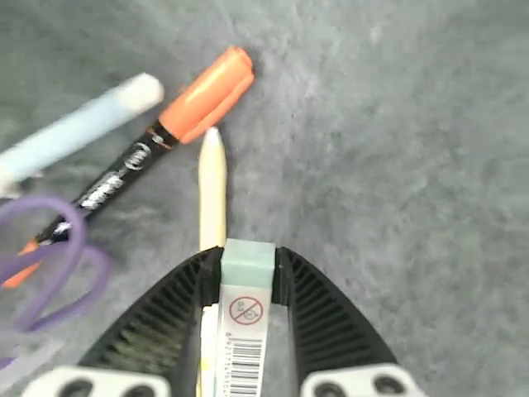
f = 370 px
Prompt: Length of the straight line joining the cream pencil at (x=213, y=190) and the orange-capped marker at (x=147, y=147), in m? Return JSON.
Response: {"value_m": 0.03}

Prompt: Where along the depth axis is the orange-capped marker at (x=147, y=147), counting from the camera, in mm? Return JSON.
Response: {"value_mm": 143}

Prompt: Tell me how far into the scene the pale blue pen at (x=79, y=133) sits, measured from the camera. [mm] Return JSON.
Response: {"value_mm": 143}

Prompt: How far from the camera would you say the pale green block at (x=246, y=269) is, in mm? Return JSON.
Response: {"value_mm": 119}

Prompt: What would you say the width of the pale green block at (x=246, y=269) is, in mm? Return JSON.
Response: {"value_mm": 17}

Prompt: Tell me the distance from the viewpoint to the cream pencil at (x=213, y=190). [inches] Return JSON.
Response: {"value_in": 6}

